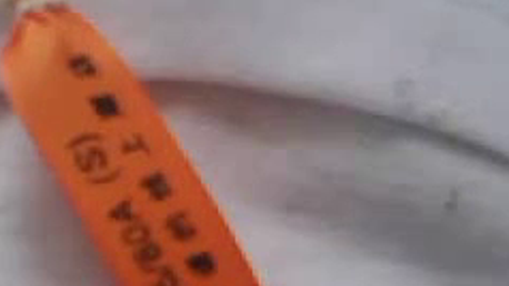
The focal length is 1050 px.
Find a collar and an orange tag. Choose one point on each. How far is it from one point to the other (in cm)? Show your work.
Collar: at (441, 26), depth ~ 11.2 cm
Orange tag: at (148, 199), depth ~ 10.2 cm
Gap across the image ~ 3.6 cm
Depth gap = 11.2 - 10.2 = 1.0 cm
Straight-line distance = sqrt(gap across the image**2 + depth gap**2) = sqrt(3.6**2 + 1.0**2) = 3.7 cm
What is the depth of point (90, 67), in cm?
10.1
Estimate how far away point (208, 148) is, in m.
0.113
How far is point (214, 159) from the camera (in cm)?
11.3
